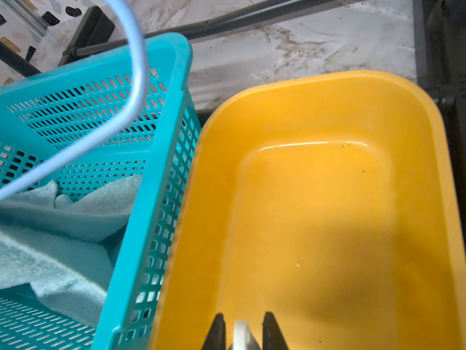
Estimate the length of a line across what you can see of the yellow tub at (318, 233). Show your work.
Physical span: about 16.0 cm
Opposite edges: (176, 234), (461, 234)
Span in the image = 461 - 176 = 285 px
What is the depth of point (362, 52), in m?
0.24
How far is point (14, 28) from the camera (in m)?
0.60
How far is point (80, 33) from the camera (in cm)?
42.2
